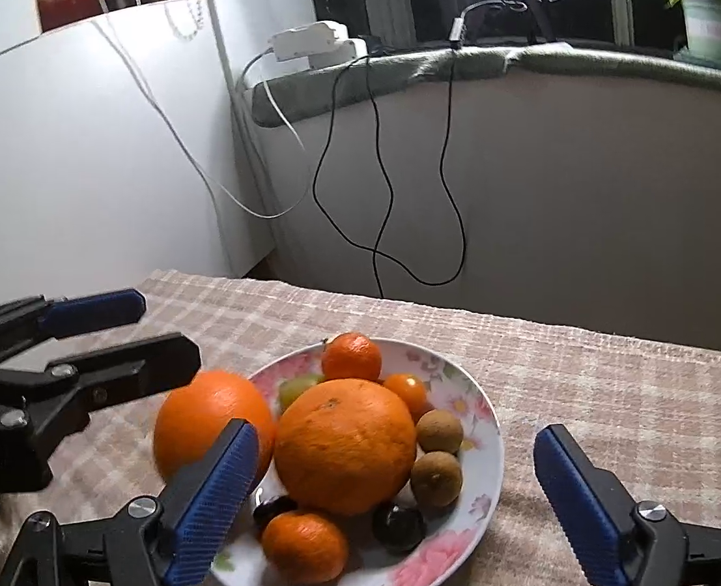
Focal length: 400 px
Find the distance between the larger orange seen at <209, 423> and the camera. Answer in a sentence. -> In this image, the depth of the larger orange seen at <209, 423> is roughly 16.7 centimeters.
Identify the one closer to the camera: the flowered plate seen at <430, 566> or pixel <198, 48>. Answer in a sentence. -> For the flowered plate seen at <430, 566> versus pixel <198, 48>, closer to the camera is the flowered plate seen at <430, 566>.
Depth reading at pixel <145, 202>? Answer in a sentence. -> The camera is separated from pixel <145, 202> by 52.9 centimeters.
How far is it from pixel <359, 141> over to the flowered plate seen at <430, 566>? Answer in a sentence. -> The real-world distance between pixel <359, 141> and the flowered plate seen at <430, 566> is approximately 53.7 centimeters.
